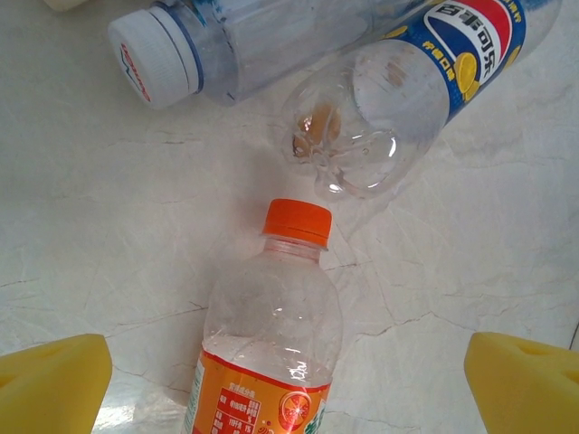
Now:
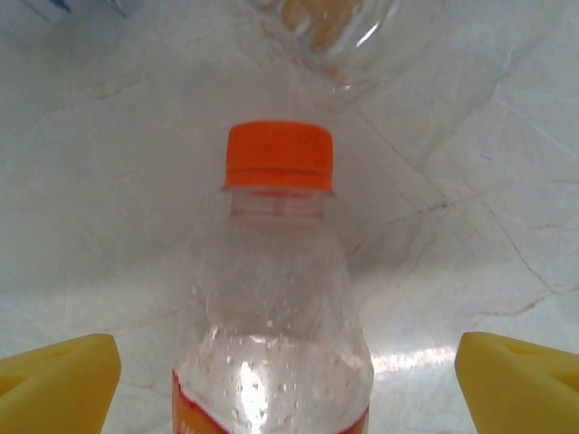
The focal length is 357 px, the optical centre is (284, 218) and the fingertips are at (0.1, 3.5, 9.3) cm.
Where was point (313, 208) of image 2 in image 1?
[312, 255]
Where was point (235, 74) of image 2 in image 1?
[262, 155]
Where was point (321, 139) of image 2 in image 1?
[326, 217]
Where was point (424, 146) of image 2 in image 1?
[352, 227]
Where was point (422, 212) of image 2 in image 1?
[343, 266]
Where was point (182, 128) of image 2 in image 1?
[219, 180]
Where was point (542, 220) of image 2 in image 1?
[397, 281]
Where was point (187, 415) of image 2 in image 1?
[238, 378]
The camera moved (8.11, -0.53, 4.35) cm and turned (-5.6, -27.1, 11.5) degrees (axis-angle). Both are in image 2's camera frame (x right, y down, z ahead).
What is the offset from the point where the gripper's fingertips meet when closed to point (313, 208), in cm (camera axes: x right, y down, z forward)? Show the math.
In image 1: (312, 255)
Lens distortion: small
With the camera's turn undone = (312, 255) rotated by (5.6, 27.1, -11.5) degrees = (506, 196)
Parallax in x = 506 - 313 = 193 px
Pixels from centre = 506 - 284 = 222 px
Depth = (focal length × move right - pixels from centre × move ahead) / parallax = (357 × 8.11 - 222 × 4.35) / 193 = (2895.27 - 965.7) / 193 = 1929.57 / 193 = 10.0 cm
Right of the camera = (x - centre x) × depth / focal length = (313 - 284) × 10.0 / 357 = 0.8 cm
Down from the camera = (y - centre y) × depth / focal length = (208 - 218) × 10.0 / 357 = -0.3 cm
Offset = (right, down, depth) - fingertips = (0.8, -0.3, 10.0) - (0.1, 3.5, 9.3) = (0.7, -3.8, 0.7) cm
Between the fingers? no
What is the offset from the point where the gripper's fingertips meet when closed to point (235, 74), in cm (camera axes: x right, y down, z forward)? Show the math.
In image 1: (262, 155)
Lens distortion: small
With the camera's turn undone = (262, 155) rotated by (5.6, 27.1, -11.5) degrees = (422, 99)
Parallax in x = 422 - 235 = 187 px
Pixels from centre = 422 - 284 = 138 px
Depth = (focal length × move right - pixels from centre × move ahead) / parallax = (357 × 8.11 - 138 × 4.35) / 187 = (2895.27 - 600.3) / 187 = 2294.97 / 187 = 12.3 cm
Right of the camera = (x - centre x) × depth / focal length = (235 - 284) × 12.3 / 357 = -1.7 cm
Down from the camera = (y - centre y) × depth / focal length = (74 - 218) × 12.3 / 357 = -5.0 cm
Offset = (right, down, depth) - fingertips = (-1.7, -5.0, 12.3) - (0.1, 3.5, 9.3) = (-1.8, -8.5, 3.0) cm
Between the fingers? no
